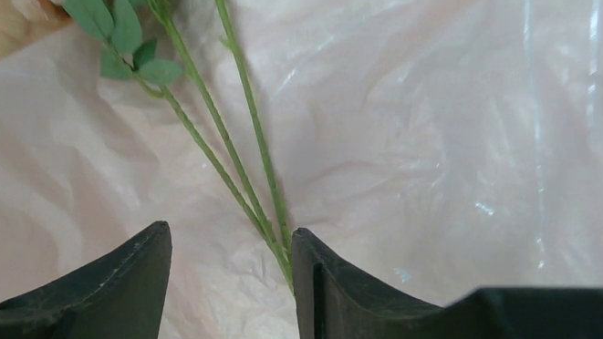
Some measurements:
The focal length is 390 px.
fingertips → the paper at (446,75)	16 cm
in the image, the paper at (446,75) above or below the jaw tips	above
